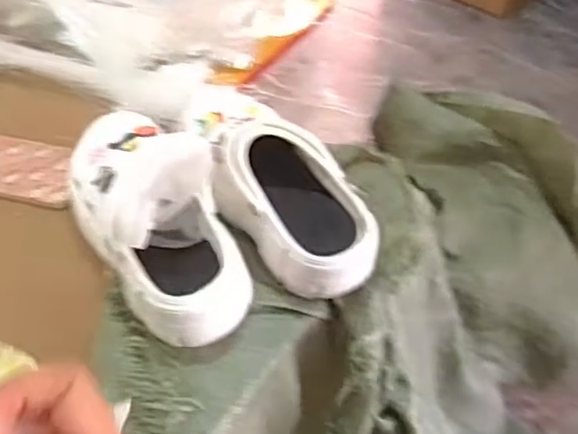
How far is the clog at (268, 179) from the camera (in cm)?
56.5
